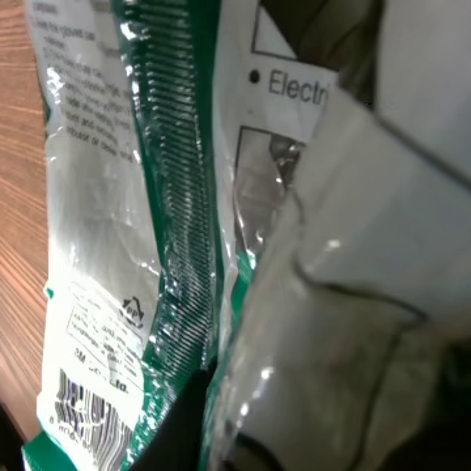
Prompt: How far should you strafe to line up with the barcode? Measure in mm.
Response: left 44 mm

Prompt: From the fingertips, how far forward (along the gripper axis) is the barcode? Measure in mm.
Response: about 27 mm

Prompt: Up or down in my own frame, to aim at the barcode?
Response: down

